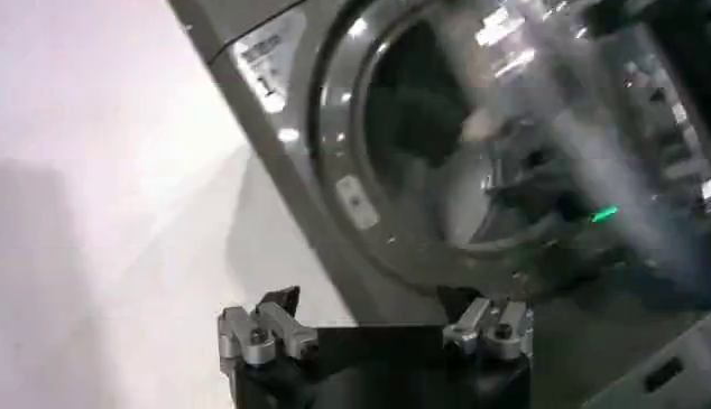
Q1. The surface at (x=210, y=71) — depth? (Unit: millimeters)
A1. roughly 588 millimetres

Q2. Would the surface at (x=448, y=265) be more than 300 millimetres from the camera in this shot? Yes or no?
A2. yes

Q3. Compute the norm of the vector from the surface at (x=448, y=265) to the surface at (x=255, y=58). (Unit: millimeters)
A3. roughly 437 millimetres

